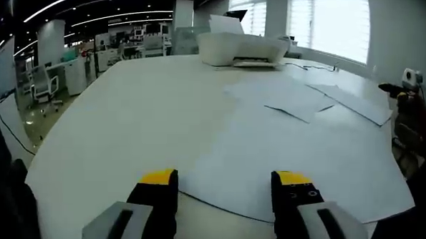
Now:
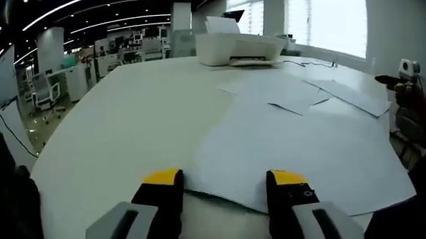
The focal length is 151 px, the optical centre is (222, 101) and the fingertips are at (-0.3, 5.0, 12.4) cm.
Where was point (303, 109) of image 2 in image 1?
[308, 116]
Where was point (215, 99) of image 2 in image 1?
[219, 101]
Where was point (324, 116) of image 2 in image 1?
[328, 123]
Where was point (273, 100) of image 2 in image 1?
[278, 104]
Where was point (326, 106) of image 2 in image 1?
[331, 113]
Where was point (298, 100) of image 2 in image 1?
[303, 106]
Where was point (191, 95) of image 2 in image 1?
[194, 96]
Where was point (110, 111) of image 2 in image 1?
[109, 109]
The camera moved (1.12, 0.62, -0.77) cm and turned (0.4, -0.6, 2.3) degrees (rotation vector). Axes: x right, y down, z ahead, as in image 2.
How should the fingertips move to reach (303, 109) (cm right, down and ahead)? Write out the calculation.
Match in image 1: (308, 116)
Lens distortion: too large to triangulate
Depth by eye ~ 25.3 cm
Right of the camera ~ 15.1 cm
Down from the camera ~ 1.5 cm
From the fingertips = (right, down, depth) - fingertips = (15.1, 1.5, 25.3) - (-0.3, 5.0, 12.4) = (15.4, -3.5, 12.9) cm
Is that point where the fingertips would close? no
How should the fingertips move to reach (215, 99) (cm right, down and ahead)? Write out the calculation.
Match in image 1: (219, 101)
Lens distortion: small
Without the rotation = (219, 101) rotated by (-0.4, 0.6, -2.3) degrees = (221, 102)
Shift in x = 221 - 215 = 6 px, too small to triangulate
Depth by eye ~ 29.6 cm
Right of the camera ~ -1.2 cm
Down from the camera ~ -0.5 cm
From the fingertips = (right, down, depth) - fingertips = (-1.2, -0.5, 29.6) - (-0.3, 5.0, 12.4) = (-0.9, -5.5, 17.2) cm
Is that point where the fingertips would close? no
